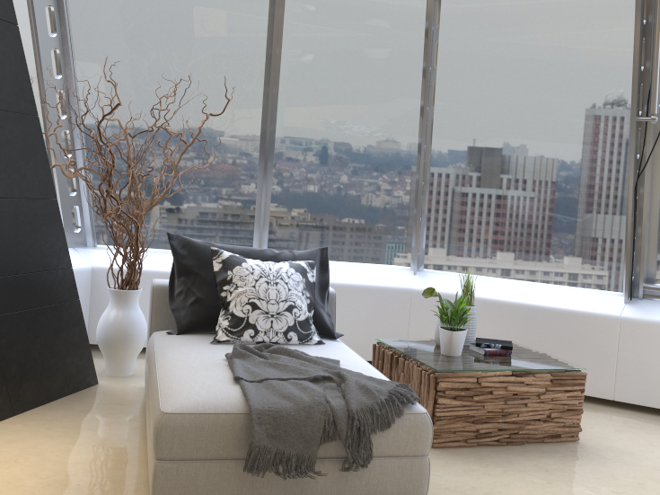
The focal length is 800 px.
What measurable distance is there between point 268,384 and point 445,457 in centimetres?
119

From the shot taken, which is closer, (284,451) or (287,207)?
(284,451)

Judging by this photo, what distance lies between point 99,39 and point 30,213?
82.5 inches

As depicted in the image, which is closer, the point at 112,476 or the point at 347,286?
the point at 112,476

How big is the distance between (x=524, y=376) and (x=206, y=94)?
10.5 feet

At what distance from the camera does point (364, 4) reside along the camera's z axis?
583cm

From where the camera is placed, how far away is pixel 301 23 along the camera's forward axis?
5871 millimetres

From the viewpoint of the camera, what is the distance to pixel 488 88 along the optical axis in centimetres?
584

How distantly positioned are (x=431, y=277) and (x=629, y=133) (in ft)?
5.99

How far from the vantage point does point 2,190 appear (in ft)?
13.3

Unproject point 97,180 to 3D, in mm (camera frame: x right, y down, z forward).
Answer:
(-1809, -526, 6262)

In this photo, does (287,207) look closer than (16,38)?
No

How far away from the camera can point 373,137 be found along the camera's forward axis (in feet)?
20.3

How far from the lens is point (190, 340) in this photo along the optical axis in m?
4.38

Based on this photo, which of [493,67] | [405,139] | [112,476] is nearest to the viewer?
[112,476]

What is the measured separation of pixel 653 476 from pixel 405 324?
94.0 inches

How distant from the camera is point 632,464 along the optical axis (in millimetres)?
4211

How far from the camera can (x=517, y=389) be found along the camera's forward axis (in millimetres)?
4348

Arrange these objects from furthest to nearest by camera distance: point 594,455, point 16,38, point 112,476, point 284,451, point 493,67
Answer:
point 493,67 → point 594,455 → point 16,38 → point 112,476 → point 284,451

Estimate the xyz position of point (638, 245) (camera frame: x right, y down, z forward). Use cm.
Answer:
(221, -1, 561)

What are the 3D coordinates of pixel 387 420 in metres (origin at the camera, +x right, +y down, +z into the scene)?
(0.24, 0.72, 3.34)

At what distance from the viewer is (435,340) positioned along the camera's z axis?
4.90 meters

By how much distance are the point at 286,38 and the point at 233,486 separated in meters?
3.68
